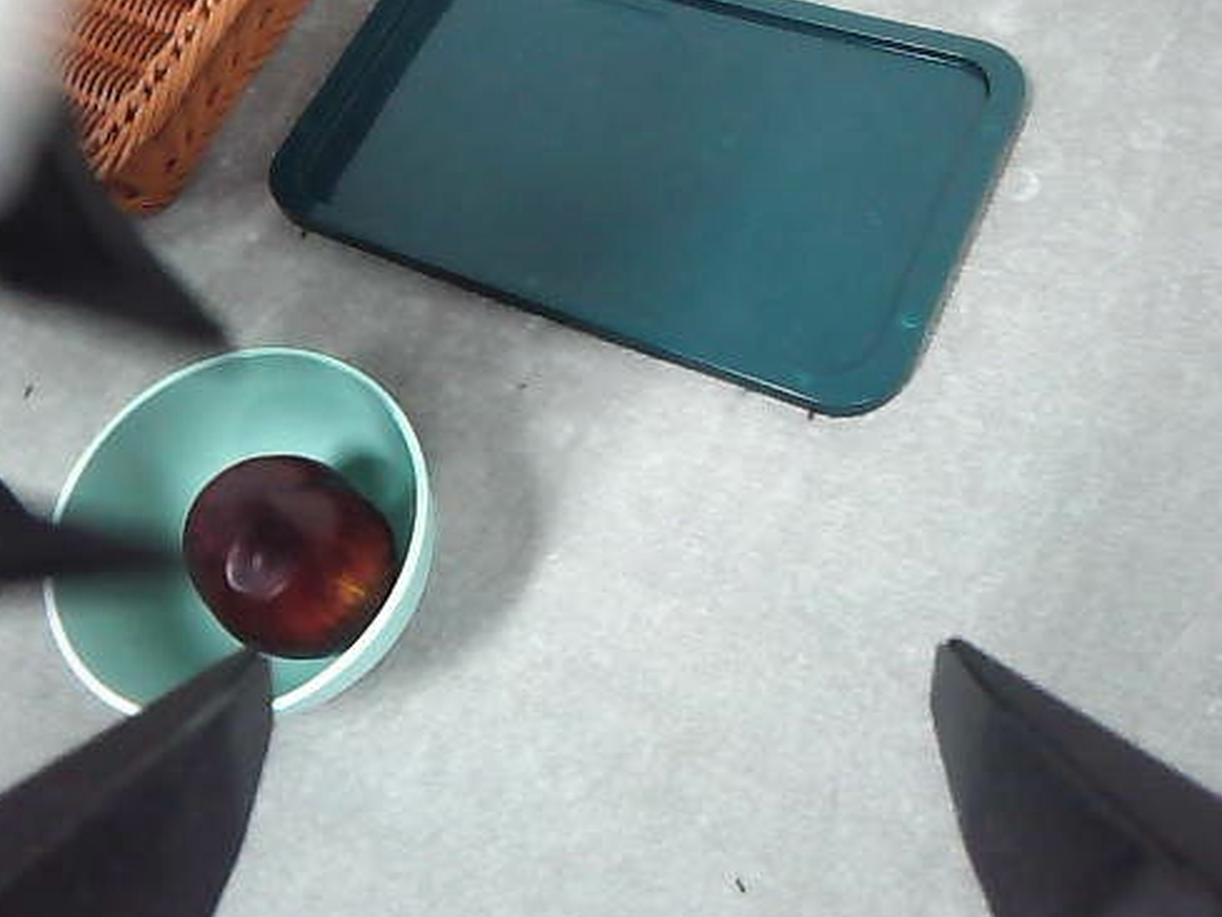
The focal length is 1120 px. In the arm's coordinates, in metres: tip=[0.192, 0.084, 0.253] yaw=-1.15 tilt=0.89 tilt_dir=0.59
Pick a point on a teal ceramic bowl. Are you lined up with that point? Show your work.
Teal ceramic bowl: pixel (136, 635)
Spot straight below the gripper: (770, 900)
Offset right in the picture ≈ -0.189 m
Offset up in the picture ≈ 0.075 m
Picture right, in the arm's axes = (cos(yaw), sin(yaw)) = (cos(-1.15), sin(-1.15)) = (0.408, -0.913)
Picture up, in the arm's axes = (-sin(yaw), cos(yaw)) = (0.913, 0.408)
Move = offset right × picture right + offset up × picture up = -0.189 × (0.408, -0.913) + 0.075 × (0.913, 0.408) = (-0.009, 0.203) m
New position = tip + move = (0.192, 0.084) + (-0.009, 0.203) = (0.183, 0.287) m
Distance to move = √((-0.009)² + 0.203²) = 0.203 m
Lined up (within 0.02 m)? 0.203 ≥ 0.02, so no
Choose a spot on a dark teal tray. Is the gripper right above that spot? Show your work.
Dark teal tray: pixel (718, 176)
Spot straight below the gripper: (770, 900)
Offset right in the picture ≈ -0.001 m
Offset up in the picture ≈ 0.252 m
Picture right, in the arm's axes = (cos(yaw), sin(yaw)) = (cos(-1.15), sin(-1.15)) = (0.408, -0.913)
Picture up, in the arm's axes = (-sin(yaw), cos(yaw)) = (0.913, 0.408)
Move = offset right × picture right + offset up × picture up = -0.001 × (0.408, -0.913) + 0.252 × (0.913, 0.408) = (0.230, 0.104) m
New position = tip + move = (0.192, 0.084) + (0.230, 0.104) = (0.422, 0.188) m
Distance to move = √(0.230² + 0.104²) = 0.252 m
Lined up (within 0.02 m)? 0.252 ≥ 0.02, so no
